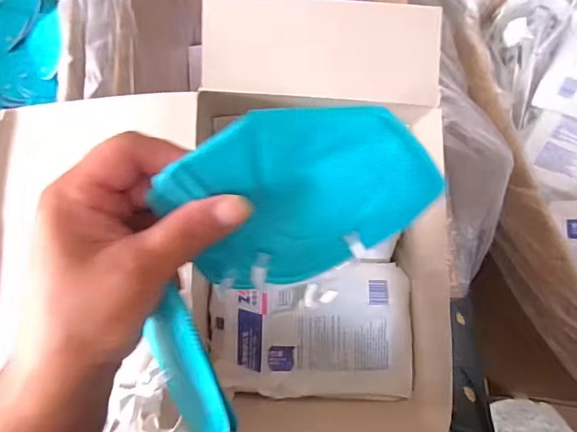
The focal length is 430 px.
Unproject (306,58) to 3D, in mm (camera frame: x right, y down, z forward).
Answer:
(14, -128, 346)

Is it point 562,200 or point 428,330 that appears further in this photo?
point 562,200

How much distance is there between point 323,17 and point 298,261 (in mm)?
203

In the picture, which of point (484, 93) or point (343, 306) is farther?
point (484, 93)

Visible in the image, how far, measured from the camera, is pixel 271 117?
18.6 cm

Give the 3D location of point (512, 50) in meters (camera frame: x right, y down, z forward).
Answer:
(0.335, -0.248, 0.638)

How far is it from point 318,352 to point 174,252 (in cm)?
25.7

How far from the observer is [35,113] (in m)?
0.370

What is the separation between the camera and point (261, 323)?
15.99 inches

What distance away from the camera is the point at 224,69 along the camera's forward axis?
0.334 m

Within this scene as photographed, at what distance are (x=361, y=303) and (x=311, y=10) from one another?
0.857ft

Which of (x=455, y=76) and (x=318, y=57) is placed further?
(x=455, y=76)

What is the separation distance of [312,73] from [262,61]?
0.043 metres

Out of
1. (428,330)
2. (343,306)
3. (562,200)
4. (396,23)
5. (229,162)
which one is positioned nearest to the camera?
(229,162)

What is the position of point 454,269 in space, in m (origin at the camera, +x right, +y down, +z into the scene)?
(0.198, 0.063, 0.508)

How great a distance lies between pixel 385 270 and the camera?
1.382 feet

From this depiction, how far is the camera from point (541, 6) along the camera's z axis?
537 millimetres

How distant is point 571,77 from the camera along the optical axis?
53.5 centimetres

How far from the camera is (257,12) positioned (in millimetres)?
326

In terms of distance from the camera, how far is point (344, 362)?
40.7 cm

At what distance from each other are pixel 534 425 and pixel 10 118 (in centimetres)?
86.8

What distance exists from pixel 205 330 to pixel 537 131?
19.32 inches

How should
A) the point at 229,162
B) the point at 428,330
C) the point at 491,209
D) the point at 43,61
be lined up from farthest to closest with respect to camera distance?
the point at 43,61 > the point at 491,209 > the point at 428,330 > the point at 229,162
